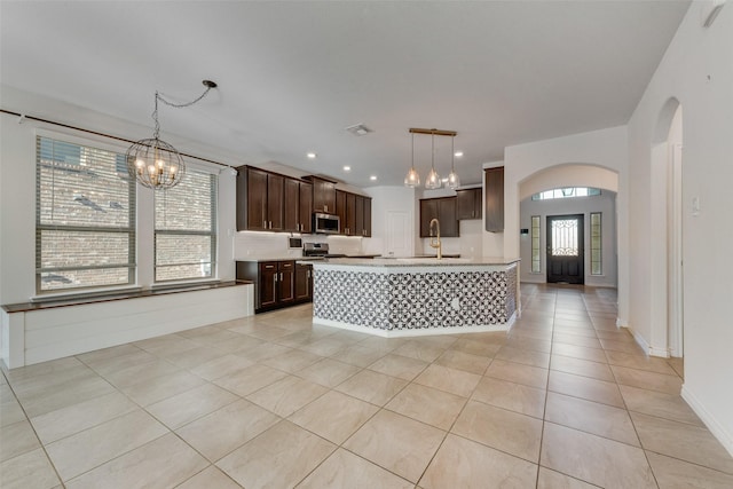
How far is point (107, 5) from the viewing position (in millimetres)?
1907

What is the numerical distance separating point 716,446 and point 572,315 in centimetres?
316

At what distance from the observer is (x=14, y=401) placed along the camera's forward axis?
211cm

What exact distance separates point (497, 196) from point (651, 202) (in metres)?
2.43

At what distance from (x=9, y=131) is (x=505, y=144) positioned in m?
6.10

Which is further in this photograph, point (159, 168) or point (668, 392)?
point (159, 168)

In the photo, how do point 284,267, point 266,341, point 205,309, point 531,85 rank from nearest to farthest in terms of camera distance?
point 531,85 < point 266,341 < point 205,309 < point 284,267

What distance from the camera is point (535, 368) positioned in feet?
8.42

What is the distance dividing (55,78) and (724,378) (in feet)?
18.3

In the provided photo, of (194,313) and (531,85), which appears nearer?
(531,85)

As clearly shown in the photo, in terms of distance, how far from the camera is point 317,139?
4.31m

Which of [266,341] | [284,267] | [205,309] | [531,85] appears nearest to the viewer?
[531,85]

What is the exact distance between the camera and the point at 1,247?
292cm

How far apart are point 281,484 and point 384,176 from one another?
6.03 meters

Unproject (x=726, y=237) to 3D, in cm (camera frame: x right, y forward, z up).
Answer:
(196, 157, 4)

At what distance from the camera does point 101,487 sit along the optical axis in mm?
1339

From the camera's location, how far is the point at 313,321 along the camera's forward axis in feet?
13.7

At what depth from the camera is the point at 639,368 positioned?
2531 mm

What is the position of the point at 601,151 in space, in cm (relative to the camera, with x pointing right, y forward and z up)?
(323, 394, 127)

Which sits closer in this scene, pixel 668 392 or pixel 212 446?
pixel 212 446

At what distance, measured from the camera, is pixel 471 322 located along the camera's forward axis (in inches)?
142

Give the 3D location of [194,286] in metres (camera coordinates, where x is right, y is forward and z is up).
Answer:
(-2.54, 4.23, -0.62)

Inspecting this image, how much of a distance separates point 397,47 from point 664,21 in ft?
6.27
